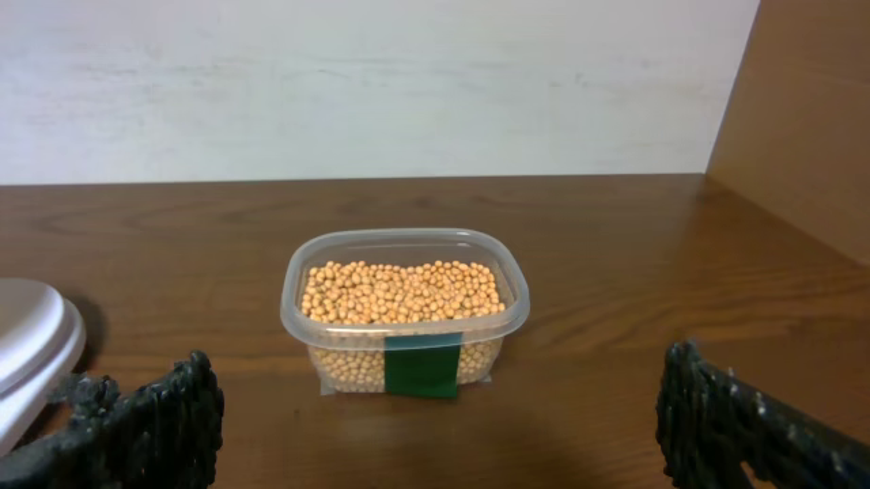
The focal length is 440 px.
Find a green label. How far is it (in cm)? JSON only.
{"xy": [422, 368], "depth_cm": 27.9}
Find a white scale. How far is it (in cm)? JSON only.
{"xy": [41, 318], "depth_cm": 29.5}
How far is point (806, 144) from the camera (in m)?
0.542
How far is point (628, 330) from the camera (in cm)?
37.5
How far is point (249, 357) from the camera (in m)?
0.325
